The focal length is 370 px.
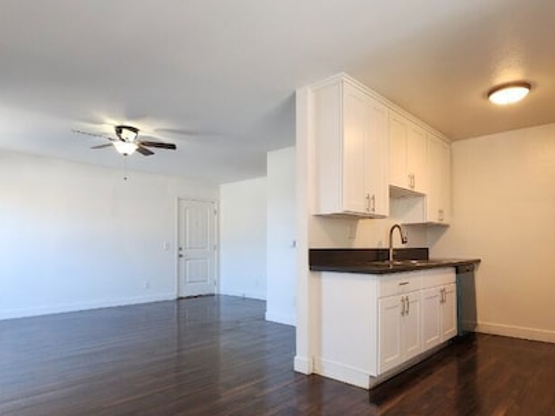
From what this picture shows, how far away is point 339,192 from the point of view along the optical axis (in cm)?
323

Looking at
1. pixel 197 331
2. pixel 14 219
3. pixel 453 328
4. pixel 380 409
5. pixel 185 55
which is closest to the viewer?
pixel 380 409

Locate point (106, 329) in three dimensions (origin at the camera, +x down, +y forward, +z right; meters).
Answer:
(1.63, 4.85, -2.24)

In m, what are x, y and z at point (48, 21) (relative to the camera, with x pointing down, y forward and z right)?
(-1.17, 2.56, -1.46)

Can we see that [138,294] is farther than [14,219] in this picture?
Yes

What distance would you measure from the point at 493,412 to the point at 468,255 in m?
2.82

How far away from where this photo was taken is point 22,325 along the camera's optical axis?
201 inches

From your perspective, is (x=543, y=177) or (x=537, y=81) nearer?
(x=537, y=81)

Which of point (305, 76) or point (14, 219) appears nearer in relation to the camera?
point (305, 76)

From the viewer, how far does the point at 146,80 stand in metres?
3.41

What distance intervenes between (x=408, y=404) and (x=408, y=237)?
2.68m

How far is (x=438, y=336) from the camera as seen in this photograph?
367 centimetres

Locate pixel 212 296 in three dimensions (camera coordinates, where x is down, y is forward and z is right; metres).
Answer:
(1.96, 7.97, -1.39)

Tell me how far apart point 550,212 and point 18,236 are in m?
7.35

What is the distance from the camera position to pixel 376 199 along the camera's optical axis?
3.55m

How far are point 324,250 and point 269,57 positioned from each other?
1.70m

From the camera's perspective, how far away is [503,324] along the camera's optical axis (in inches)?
174

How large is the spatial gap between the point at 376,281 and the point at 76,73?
9.90 ft

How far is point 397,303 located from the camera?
3.07 meters

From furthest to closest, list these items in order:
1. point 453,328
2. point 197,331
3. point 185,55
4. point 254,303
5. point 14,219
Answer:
point 254,303 → point 14,219 → point 197,331 → point 453,328 → point 185,55

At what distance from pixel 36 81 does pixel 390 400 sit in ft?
13.0

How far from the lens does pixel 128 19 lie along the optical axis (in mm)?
2532

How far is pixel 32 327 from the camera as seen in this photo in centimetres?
502
